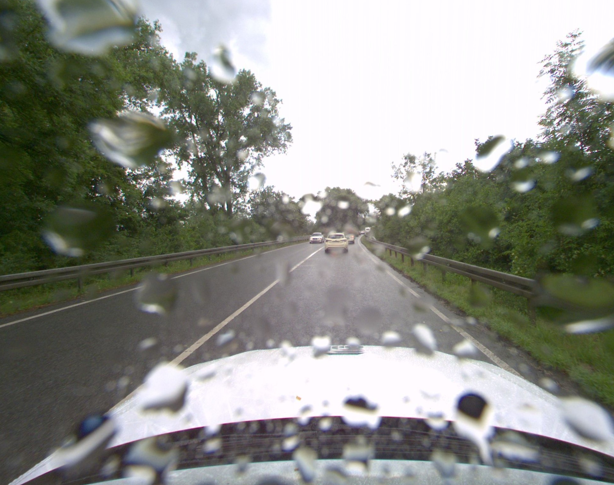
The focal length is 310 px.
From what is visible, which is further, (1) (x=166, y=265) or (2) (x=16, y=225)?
(1) (x=166, y=265)

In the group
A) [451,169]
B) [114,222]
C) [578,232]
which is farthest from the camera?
[451,169]

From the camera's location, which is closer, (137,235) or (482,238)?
(482,238)

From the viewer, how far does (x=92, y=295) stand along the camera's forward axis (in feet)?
27.6

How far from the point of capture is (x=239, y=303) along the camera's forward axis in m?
7.09

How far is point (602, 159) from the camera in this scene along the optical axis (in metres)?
4.93

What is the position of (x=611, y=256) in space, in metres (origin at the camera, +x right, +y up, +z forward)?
(5.11, -0.24, 4.73)

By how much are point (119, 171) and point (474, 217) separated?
1604 centimetres

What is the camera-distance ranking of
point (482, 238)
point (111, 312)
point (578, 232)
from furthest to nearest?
point (482, 238) → point (111, 312) → point (578, 232)

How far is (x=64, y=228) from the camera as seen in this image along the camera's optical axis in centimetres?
1360

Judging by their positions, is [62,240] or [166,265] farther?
[166,265]

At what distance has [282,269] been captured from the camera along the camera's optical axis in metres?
13.0

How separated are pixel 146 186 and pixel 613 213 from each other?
19.7m

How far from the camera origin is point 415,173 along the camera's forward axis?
34.4 m

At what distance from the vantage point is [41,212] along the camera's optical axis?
12.7 m

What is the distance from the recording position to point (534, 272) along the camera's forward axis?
6506 mm

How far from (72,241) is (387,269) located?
1181cm

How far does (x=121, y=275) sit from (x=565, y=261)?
1233 cm

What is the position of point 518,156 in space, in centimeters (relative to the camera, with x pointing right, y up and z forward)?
(912, 364, 1235)

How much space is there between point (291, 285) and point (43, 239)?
8908 mm

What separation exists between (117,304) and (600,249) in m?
9.44

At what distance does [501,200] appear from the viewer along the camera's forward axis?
12105mm

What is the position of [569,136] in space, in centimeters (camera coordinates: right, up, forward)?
(526, 209, 564)
